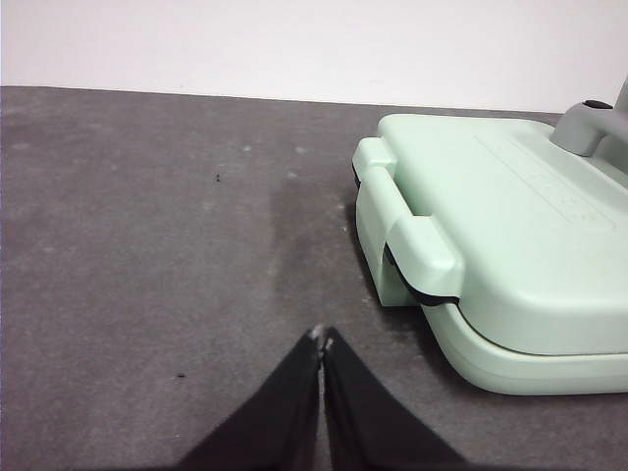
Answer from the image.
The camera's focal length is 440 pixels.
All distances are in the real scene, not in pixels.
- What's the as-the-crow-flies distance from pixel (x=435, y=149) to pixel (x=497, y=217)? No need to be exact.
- The straight-line distance between pixel (x=435, y=149) and pixel (x=497, y=217) is 95 millimeters.
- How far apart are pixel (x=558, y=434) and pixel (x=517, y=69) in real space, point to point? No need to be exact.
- The segment joining pixel (x=558, y=434) and pixel (x=517, y=69) has a length of 623 millimeters.
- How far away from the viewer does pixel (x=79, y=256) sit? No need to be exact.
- The photo places pixel (x=79, y=256) at a depth of 327 millimeters.
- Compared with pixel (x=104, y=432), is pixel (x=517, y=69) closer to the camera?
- no
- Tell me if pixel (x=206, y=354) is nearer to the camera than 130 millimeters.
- no
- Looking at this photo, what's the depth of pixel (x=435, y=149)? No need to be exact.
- In this image, the depth of pixel (x=435, y=149) is roughly 328 millimeters.
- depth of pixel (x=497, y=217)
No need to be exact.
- The camera depth at pixel (x=497, y=217) is 250 millimeters.
